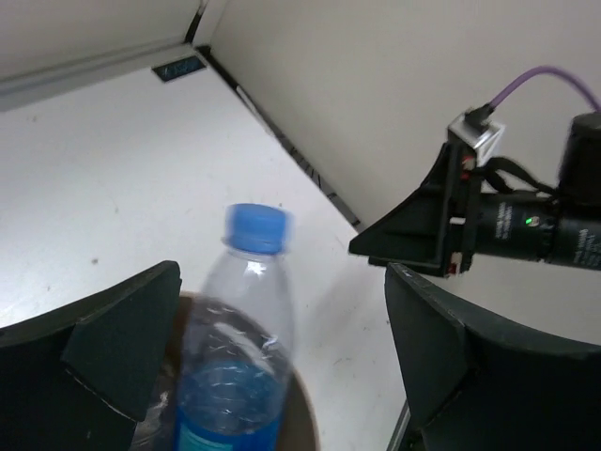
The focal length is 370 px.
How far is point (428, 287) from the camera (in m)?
0.111
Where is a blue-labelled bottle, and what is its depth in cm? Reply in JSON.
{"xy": [237, 348], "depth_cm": 18.4}
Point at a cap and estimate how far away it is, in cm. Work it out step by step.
Location: (255, 225)
Endpoints: (227, 223), (284, 233)
Size in the image = sqrt((284 - 227)^2 + (233 - 223)^2) = 58 px
Physical size: about 3.0 cm
Distance from the camera = focal length * physical size / size in the image = 370 * 3.0 / 58 = 19.1 cm
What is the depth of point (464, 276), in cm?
74.1
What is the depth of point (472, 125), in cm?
30.7
